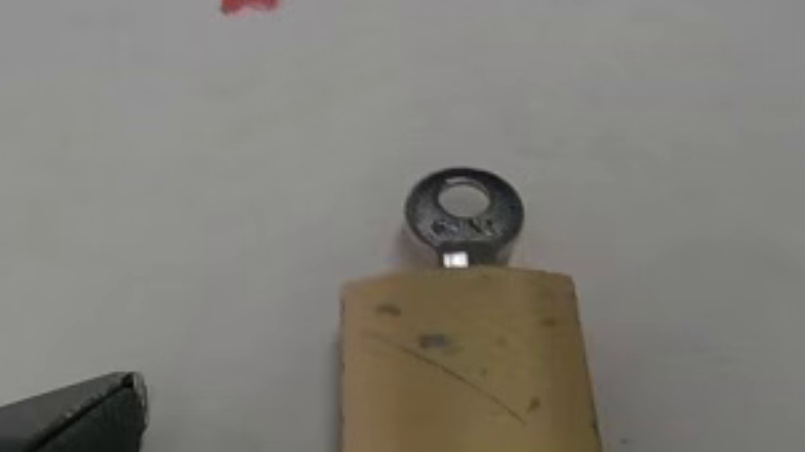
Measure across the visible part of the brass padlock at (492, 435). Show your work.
Real span ≈ 2.2 cm
Opposite edges: (343, 435), (597, 435)
Span in pixels = 597 − 343 = 254 px
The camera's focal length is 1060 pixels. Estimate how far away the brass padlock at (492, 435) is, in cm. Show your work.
Distance from the camera = focal length × real span ÷ span in pixels = 1060 × 2.2 ÷ 254 = 9.2 cm
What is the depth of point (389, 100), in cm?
13.0
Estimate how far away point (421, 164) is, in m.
0.123
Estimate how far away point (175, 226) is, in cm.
11.8
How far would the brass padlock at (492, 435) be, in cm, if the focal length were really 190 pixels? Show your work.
Distance from the camera = focal length × real span ÷ span in pixels = 190 × 2.2 ÷ 254 = 1.6 cm
